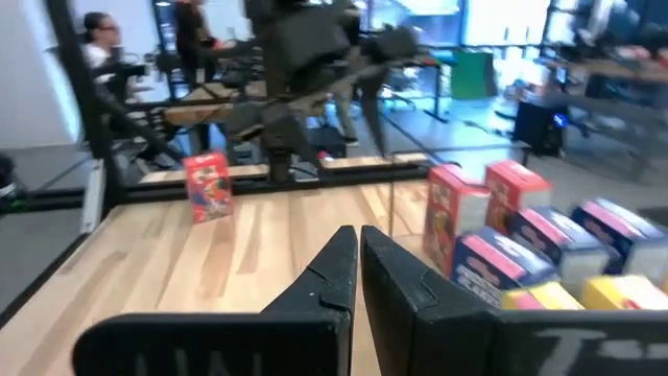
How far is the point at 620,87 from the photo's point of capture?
2983 mm

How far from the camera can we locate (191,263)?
0.511m

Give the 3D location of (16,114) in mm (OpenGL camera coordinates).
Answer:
(-3038, 686, -3224)

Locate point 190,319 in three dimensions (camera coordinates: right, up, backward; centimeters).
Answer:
(-1.5, -1.4, -3.5)

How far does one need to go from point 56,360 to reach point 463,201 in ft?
1.572

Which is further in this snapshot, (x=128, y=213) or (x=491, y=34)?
(x=491, y=34)

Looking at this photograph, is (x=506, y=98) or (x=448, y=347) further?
(x=506, y=98)

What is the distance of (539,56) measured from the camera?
11.995ft

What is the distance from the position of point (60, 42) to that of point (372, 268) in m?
0.767

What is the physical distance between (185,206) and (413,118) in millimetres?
3795

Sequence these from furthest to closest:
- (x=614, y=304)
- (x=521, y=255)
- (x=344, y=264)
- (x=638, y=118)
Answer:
(x=638, y=118)
(x=521, y=255)
(x=614, y=304)
(x=344, y=264)

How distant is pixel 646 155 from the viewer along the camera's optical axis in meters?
2.782

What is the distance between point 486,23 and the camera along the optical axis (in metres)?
3.843

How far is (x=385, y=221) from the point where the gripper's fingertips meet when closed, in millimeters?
508

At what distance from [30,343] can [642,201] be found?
10.125 ft

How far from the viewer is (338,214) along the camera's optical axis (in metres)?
0.634

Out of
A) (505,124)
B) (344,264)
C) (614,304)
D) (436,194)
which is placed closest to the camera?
(344,264)

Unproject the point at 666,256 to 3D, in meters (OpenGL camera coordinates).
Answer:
(0.276, -0.058, -0.278)

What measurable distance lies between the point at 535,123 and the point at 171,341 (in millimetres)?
3838

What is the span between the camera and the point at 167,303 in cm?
43.9

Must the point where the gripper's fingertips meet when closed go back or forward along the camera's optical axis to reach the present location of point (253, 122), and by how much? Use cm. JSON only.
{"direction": "forward", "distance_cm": 17.7}

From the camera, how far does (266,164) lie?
0.804 m

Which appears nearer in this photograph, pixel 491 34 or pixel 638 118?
pixel 638 118

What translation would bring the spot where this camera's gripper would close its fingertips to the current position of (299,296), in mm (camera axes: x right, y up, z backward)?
(-17, -2, 46)

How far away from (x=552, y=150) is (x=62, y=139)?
189.14 inches

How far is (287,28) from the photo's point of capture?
10.33 inches

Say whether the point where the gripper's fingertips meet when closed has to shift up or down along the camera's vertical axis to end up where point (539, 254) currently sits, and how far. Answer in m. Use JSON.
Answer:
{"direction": "down", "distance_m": 0.043}
